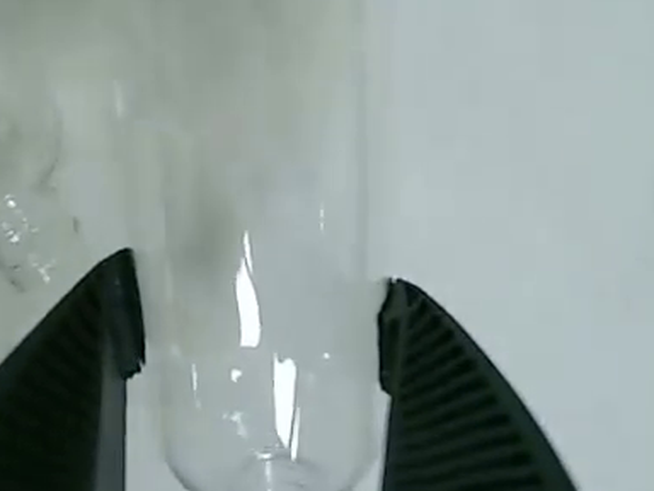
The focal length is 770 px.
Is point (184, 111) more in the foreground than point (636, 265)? yep
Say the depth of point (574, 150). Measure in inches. 6.8 inches
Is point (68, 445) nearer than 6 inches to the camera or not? yep
